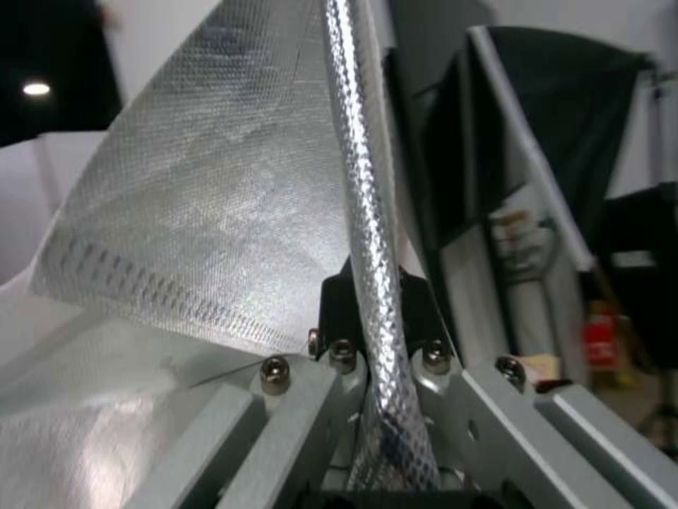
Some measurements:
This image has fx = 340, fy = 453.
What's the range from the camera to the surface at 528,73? 103.8 centimetres
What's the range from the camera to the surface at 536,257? 176.9 centimetres
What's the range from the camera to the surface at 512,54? 104.7 centimetres
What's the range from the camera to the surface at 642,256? 204.8 centimetres
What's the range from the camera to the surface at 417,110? 83.7 centimetres
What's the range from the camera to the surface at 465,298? 127.4 centimetres
